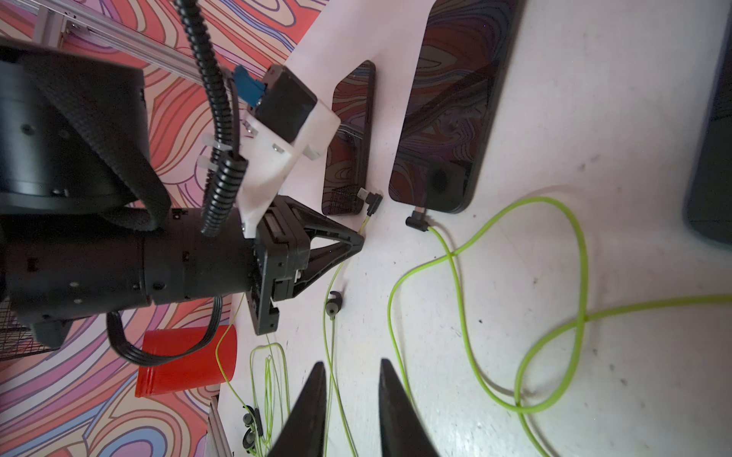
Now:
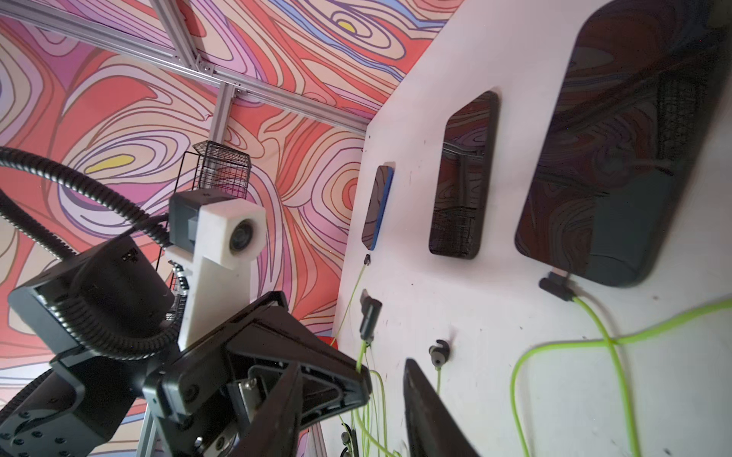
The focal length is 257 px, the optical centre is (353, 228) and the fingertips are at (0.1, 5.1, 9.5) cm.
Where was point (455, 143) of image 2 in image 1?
[348, 124]
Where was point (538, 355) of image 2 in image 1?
[406, 280]
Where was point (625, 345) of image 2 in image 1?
[458, 254]
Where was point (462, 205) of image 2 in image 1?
[355, 183]
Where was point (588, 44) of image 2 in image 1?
[437, 46]
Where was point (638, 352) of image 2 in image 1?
[466, 257]
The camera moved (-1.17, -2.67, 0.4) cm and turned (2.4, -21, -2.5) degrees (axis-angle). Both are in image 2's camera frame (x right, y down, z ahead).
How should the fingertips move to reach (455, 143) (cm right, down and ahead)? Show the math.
Match in image 1: (348, 124)
Lens distortion: small, but non-square pixels can throw off triangulation
Depth ≈ 28.2 cm
Right of the camera ≈ 11.2 cm
Down from the camera ≈ -8.7 cm
From the fingertips = (right, down, depth) − fingertips = (11.2, -8.7, 28.2) − (0.1, 5.1, 9.5) = (11.1, -13.8, 18.7) cm
If I closed now, would that point be between the fingertips? no
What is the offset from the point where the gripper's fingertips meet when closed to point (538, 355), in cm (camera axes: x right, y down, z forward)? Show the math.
Match in image 1: (406, 280)
Lens distortion: small, but non-square pixels can throw off triangulation
Depth ≈ 16.3 cm
Right of the camera ≈ 11.8 cm
Down from the camera ≈ 7.5 cm
From the fingertips = (right, down, depth) − fingertips = (11.8, 7.5, 16.3) − (0.1, 5.1, 9.5) = (11.7, 2.4, 6.8) cm
If I closed now, would that point be between the fingertips? no
